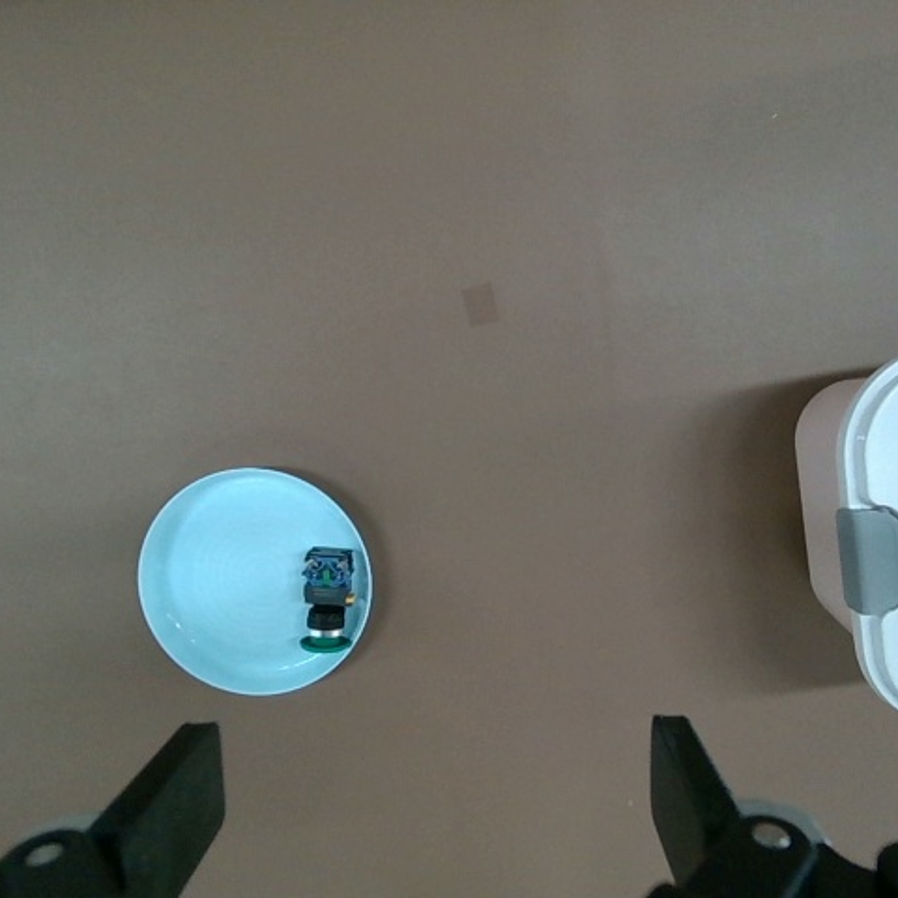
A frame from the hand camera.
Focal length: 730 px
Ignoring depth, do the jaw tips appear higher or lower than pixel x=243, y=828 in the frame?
higher
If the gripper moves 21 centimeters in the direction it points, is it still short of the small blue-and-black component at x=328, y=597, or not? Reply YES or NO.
YES
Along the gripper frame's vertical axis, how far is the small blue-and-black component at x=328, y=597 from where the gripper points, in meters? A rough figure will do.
down: 0.08
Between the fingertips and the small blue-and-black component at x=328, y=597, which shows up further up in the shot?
the small blue-and-black component at x=328, y=597
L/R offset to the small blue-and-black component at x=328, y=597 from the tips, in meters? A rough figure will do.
left: 0.11
